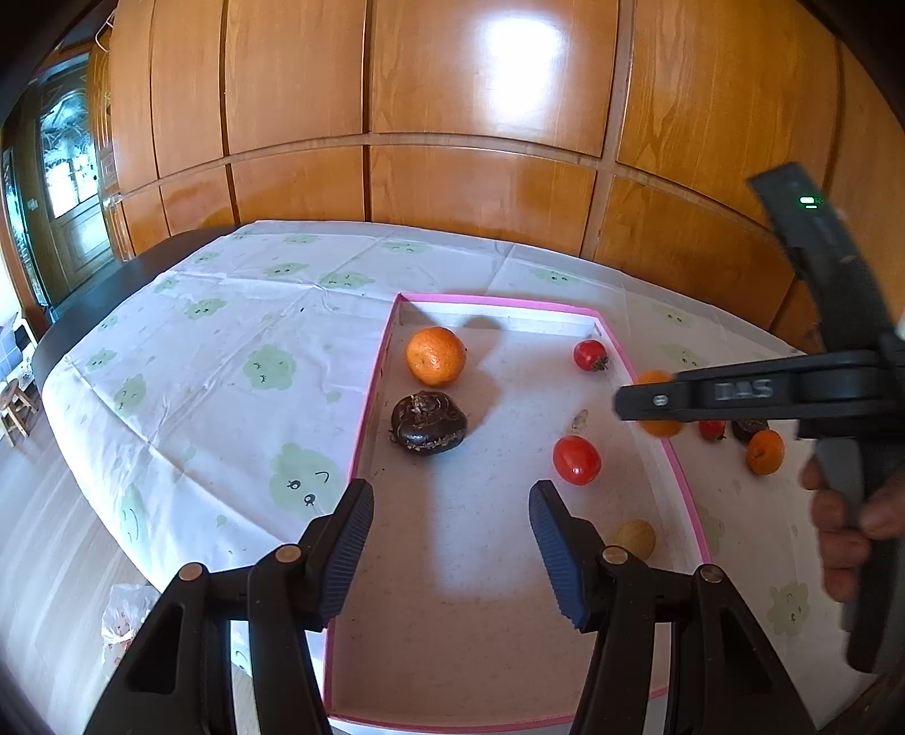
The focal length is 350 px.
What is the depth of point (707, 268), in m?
0.413
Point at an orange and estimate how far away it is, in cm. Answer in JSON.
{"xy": [435, 353], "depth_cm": 22.7}
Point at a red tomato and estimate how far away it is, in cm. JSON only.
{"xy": [576, 460], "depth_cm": 18.7}
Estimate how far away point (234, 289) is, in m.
0.370
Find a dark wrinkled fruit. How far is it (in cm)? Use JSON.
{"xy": [429, 424], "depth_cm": 19.4}
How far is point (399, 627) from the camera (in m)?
0.135
